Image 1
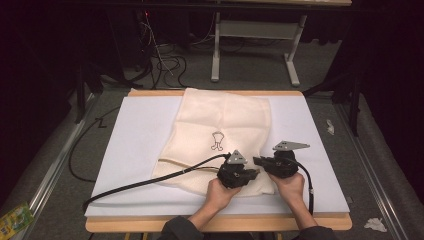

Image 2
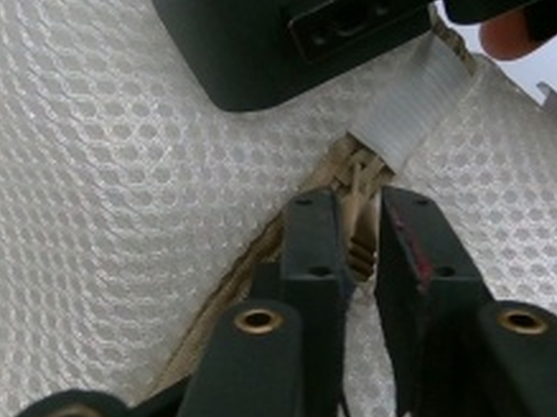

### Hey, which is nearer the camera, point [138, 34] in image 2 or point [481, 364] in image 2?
point [481, 364] in image 2

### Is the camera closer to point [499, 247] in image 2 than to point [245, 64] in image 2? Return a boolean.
false

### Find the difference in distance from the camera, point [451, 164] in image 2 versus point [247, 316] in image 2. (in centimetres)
4.7

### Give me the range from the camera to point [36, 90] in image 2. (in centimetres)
10.6

